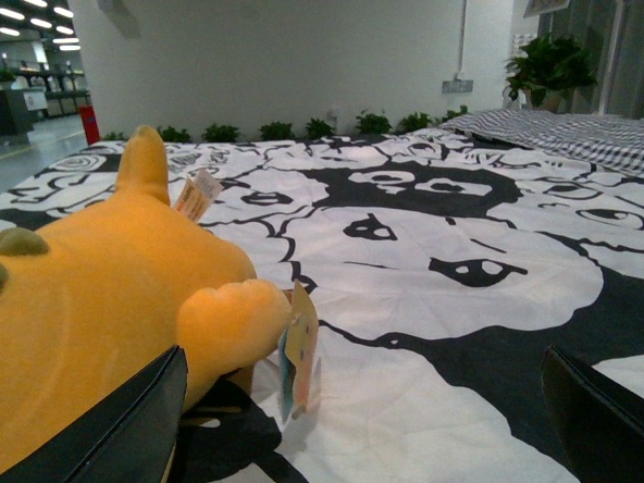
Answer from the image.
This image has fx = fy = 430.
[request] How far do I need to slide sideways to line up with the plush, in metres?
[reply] Left 0.091 m.
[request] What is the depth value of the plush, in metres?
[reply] 0.157 m.
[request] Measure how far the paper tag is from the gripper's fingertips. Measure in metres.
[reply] 0.148 m.
